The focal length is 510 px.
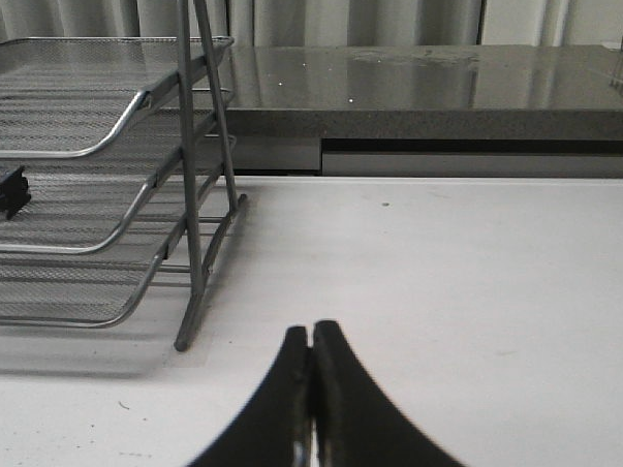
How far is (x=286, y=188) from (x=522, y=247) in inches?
11.48

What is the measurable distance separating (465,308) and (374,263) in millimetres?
100

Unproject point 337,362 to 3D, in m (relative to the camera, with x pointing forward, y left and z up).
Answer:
(0.093, -0.005, -0.023)

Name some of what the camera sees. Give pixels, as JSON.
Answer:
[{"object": "rack", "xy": [116, 194]}]

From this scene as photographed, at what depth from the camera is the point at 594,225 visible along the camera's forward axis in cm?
56.9

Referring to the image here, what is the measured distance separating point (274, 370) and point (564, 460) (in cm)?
28.8

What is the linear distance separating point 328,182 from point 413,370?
35.4 centimetres

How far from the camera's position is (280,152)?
0.690 meters

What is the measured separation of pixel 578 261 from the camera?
502 mm

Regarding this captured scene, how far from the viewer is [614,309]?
17.14 inches

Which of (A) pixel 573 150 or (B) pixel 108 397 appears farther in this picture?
(A) pixel 573 150

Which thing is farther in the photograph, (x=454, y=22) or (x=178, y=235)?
(x=454, y=22)

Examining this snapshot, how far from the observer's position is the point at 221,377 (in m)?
0.367

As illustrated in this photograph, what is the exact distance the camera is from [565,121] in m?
0.644

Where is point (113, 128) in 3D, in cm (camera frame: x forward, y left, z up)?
(31.7, 12.4, 6.5)

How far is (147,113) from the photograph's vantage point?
33.7cm

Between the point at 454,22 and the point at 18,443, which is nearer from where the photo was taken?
the point at 18,443

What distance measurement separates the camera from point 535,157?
677mm
